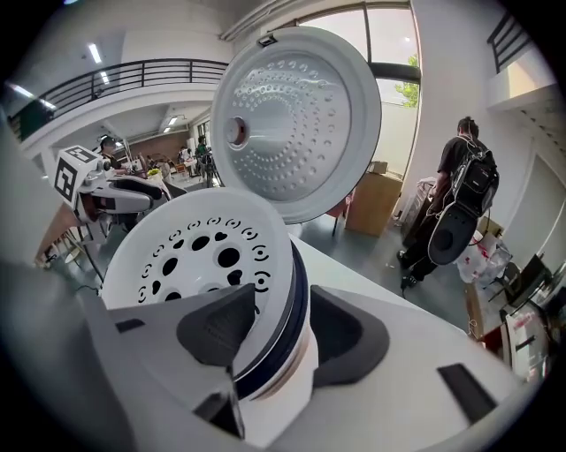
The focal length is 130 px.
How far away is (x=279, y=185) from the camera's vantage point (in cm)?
17.9

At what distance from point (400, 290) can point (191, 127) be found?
309.27 inches

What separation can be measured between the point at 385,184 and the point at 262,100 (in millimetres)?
1576

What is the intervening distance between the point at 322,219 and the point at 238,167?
6.127ft

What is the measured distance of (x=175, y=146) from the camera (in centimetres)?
429.3

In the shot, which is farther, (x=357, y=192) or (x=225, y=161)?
(x=357, y=192)

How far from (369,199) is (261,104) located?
1.627 metres

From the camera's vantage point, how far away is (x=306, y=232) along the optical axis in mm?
1714

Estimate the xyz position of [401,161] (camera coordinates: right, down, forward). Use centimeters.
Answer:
(208.0, -107.2, 175.8)

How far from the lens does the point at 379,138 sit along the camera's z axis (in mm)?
1848

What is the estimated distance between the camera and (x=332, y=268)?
1.228 ft

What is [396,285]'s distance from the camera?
1039 mm

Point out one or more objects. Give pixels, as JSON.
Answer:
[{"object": "tray", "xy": [198, 265]}, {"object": "backpack", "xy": [464, 190]}]

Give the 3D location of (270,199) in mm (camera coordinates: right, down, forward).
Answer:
(-19, -34, 194)

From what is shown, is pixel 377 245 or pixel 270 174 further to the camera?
pixel 377 245

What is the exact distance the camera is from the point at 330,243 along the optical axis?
1.552 metres

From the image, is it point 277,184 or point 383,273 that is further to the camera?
point 383,273

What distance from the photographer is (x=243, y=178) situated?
8.49 inches
